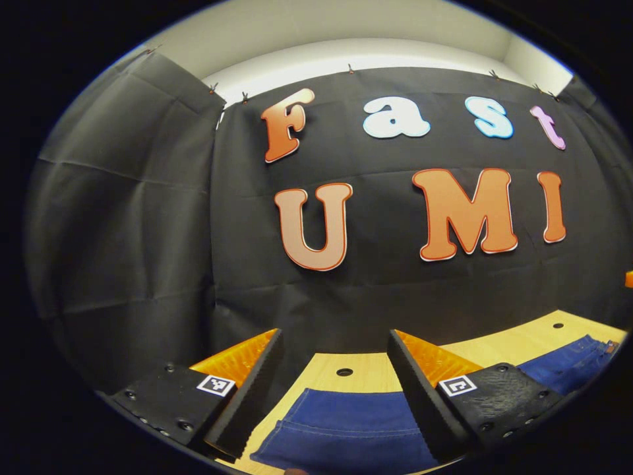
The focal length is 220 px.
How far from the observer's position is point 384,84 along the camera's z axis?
2.386 feet

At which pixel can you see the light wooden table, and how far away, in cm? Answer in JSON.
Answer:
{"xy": [369, 373], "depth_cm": 59.0}

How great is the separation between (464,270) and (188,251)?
1160mm

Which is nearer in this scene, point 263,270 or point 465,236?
point 465,236

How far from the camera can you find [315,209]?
0.812m

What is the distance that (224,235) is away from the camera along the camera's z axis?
3.010 ft

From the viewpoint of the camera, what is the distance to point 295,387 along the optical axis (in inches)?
21.32

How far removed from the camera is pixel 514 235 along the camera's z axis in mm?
548

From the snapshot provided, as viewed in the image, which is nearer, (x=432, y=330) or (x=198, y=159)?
(x=432, y=330)

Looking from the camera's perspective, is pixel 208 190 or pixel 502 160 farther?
pixel 208 190

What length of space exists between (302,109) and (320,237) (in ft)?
2.375

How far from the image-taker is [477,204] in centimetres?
59.9

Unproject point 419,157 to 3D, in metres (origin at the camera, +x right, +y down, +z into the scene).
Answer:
(0.378, -0.347, 0.673)

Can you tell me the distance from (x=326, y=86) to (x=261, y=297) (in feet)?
3.978

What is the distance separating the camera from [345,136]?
2.542 ft

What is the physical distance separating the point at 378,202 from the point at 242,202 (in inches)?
23.27

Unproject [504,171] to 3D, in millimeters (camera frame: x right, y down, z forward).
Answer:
(752, -318, 561)

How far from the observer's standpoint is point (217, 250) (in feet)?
3.023
